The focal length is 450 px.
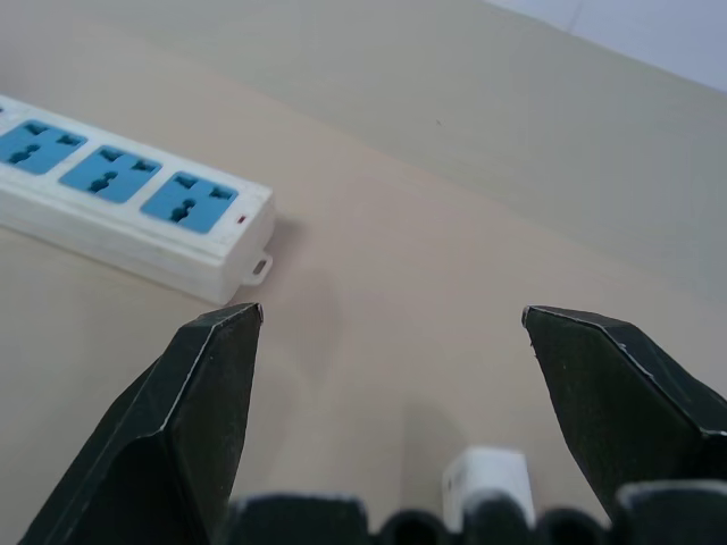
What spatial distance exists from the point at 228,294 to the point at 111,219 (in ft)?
0.198

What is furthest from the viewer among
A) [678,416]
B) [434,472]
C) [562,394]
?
[434,472]

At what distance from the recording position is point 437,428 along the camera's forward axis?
0.615 ft

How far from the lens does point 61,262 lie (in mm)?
212

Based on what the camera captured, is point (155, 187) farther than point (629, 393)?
Yes

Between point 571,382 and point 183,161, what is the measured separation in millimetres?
205

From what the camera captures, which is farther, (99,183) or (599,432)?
(99,183)

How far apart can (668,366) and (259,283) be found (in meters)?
0.189

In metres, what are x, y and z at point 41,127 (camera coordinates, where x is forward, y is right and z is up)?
(0.222, -0.158, 0.072)

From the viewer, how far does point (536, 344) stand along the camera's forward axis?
0.099 meters

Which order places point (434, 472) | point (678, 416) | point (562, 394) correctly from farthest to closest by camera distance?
point (434, 472)
point (562, 394)
point (678, 416)

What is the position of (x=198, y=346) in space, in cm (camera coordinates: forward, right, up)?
(7.1, -2.5, -1.2)

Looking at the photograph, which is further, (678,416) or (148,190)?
(148,190)

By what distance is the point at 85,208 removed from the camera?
197mm

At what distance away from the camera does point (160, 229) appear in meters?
0.197

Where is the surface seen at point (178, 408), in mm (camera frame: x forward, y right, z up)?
(60, -24, -18)

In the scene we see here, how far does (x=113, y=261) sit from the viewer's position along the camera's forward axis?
0.701ft

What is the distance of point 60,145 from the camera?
0.705 ft

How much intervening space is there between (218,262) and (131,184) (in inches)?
2.36

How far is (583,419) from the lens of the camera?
0.262ft

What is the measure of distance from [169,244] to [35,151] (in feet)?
0.274

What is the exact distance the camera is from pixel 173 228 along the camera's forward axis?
197 mm

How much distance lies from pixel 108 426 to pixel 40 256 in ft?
0.642
